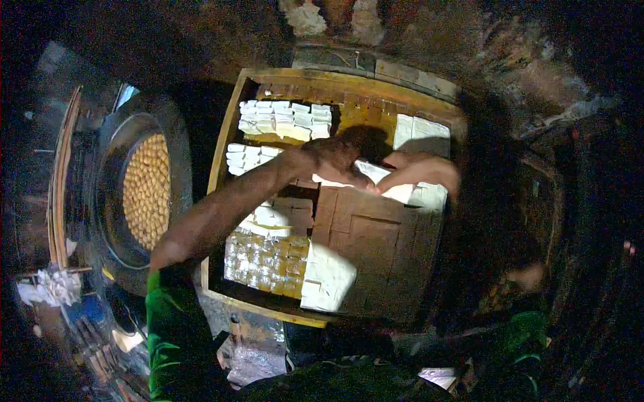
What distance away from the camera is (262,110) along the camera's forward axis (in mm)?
431

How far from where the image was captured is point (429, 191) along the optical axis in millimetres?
447

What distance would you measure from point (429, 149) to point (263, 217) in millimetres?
422

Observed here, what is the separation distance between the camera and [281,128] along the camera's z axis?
1.426 ft

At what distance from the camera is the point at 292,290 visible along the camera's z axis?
18.69 inches

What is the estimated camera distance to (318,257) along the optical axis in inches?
17.98

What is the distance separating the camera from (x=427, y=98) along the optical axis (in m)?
0.455

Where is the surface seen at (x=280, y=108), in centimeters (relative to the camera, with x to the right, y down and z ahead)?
(-9.6, -21.5, 42.6)

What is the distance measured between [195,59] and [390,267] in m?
1.150

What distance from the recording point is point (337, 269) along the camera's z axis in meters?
0.456

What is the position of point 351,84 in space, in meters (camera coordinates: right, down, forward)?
(0.069, -0.301, 0.452)

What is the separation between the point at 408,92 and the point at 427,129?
0.381 feet

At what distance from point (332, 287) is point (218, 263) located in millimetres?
306

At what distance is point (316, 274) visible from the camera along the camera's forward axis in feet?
1.502

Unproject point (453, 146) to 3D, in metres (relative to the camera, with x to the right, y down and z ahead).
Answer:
(0.338, -0.149, 0.445)

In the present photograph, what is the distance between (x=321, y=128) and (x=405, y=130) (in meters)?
0.202

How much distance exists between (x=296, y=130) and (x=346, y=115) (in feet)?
0.415

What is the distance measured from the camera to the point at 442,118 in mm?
455
